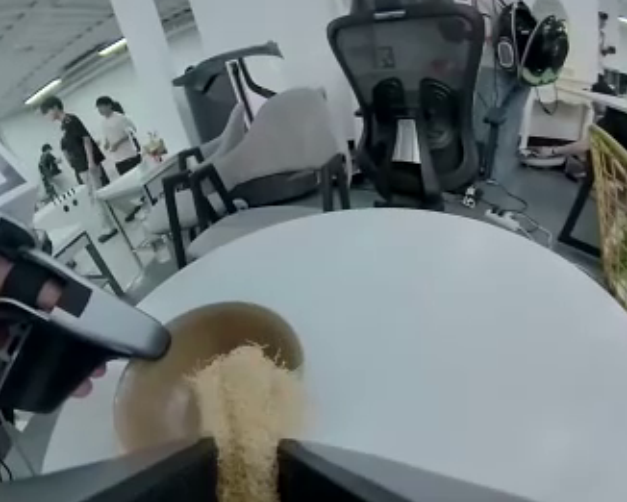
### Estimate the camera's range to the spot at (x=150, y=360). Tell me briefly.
The depth is 0.157 meters.

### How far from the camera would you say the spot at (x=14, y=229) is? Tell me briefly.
0.101 meters.

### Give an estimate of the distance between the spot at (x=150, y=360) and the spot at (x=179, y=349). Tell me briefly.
Roughly 0.021 meters.

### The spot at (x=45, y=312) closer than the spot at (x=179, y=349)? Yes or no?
yes

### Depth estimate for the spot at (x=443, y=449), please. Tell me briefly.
Roughly 0.145 meters.

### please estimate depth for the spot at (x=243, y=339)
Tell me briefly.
It's roughly 0.181 meters from the lens.

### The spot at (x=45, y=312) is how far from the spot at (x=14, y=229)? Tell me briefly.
0.047 meters or so.

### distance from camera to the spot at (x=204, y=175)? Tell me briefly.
Looks like 0.968 meters.

